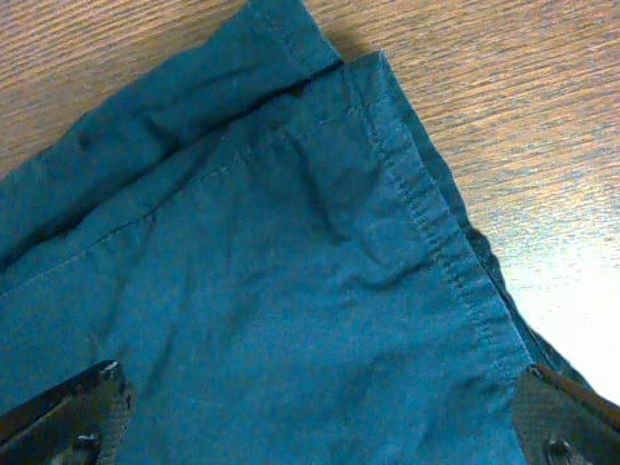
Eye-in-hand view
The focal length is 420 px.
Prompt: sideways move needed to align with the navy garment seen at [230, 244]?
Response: 3.7 cm to the left

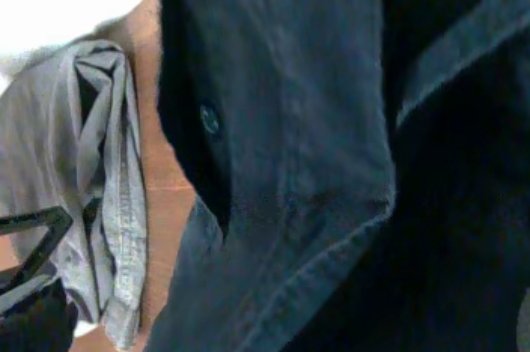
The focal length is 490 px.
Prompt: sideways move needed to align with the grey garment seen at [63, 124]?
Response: 19.3 cm to the left

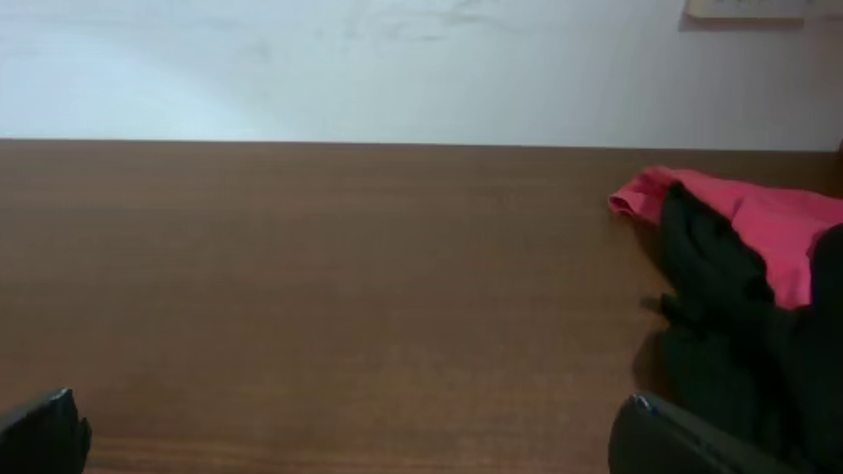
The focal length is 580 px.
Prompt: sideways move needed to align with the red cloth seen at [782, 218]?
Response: 30.3 cm to the right

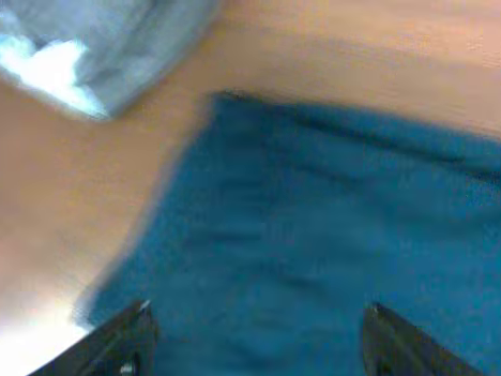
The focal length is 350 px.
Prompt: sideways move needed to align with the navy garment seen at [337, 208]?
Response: 5.3 cm to the right

